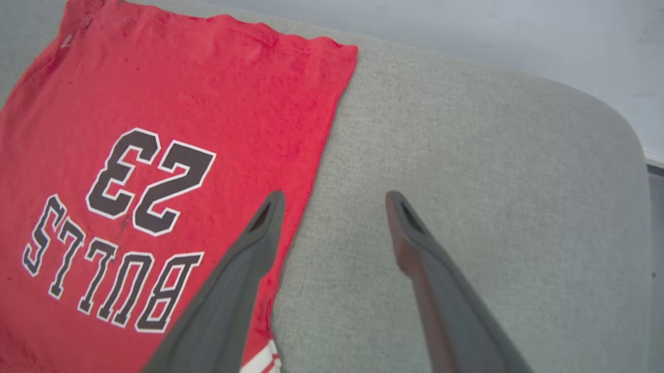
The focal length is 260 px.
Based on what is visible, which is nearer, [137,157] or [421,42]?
[137,157]

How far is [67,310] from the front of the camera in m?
0.198

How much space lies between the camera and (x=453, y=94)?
0.837ft

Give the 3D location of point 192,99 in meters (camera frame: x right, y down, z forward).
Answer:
(-0.133, -0.082, 0.241)

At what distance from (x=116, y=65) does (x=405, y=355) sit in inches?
15.15

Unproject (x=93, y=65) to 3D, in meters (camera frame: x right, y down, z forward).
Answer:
(-0.247, -0.123, 0.250)

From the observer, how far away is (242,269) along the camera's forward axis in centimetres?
7.2

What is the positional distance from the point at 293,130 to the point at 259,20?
146 mm

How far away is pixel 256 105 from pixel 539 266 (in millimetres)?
296

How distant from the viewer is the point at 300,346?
19.6cm

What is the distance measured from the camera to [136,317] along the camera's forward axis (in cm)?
19.6

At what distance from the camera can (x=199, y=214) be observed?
214 mm

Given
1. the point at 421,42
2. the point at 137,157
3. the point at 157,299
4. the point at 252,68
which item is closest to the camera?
the point at 157,299

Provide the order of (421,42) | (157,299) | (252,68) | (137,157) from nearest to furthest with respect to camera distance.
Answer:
(157,299) → (137,157) → (252,68) → (421,42)

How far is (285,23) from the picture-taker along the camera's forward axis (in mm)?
276

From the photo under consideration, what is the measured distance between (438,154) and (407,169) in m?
0.034

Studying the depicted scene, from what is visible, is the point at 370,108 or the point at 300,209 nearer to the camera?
the point at 300,209

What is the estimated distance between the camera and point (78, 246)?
0.207 m

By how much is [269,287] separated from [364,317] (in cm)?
8.0

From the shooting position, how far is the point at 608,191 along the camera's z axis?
9.56 inches

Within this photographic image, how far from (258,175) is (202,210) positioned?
0.055 metres

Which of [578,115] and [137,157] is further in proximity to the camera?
[578,115]

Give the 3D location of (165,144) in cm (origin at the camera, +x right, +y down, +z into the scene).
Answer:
(-15.1, -3.6, 22.7)
